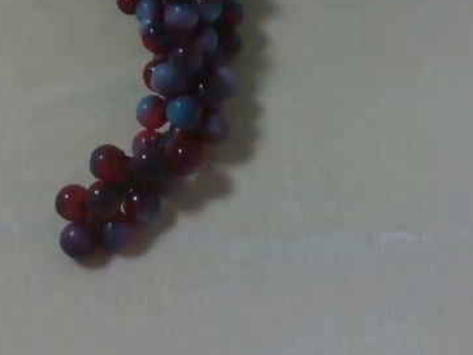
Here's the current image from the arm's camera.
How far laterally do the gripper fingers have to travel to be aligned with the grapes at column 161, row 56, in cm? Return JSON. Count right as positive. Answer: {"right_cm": -3.4}
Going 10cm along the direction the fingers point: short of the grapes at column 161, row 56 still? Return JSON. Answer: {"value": true}
